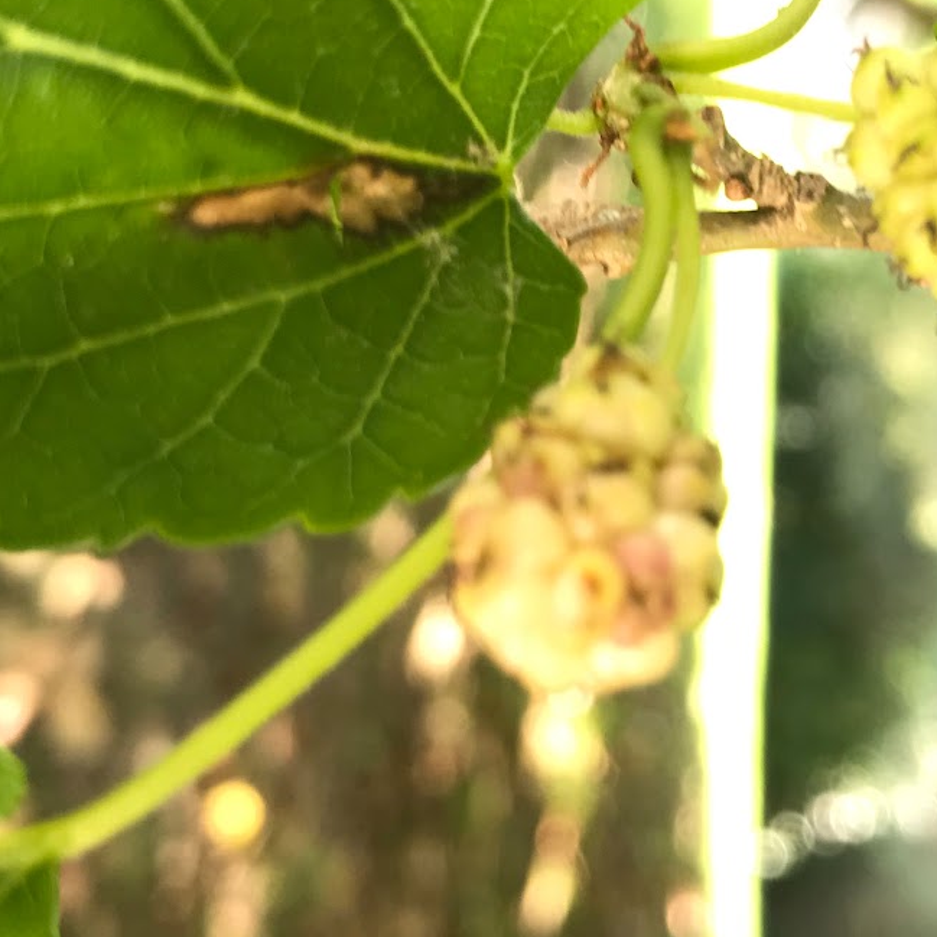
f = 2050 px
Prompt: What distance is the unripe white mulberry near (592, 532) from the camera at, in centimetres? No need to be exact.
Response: I'd estimate 11 centimetres.

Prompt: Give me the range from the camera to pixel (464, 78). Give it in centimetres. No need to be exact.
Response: 13 centimetres, roughly.

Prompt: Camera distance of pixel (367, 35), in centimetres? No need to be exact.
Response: It's roughly 13 centimetres from the lens.

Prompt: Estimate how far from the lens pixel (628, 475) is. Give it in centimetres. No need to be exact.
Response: It's roughly 11 centimetres from the lens.

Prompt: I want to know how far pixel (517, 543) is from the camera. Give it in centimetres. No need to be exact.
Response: Close to 11 centimetres.

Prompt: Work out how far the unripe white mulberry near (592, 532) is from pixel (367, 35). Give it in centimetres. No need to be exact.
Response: I'd say 4 centimetres.

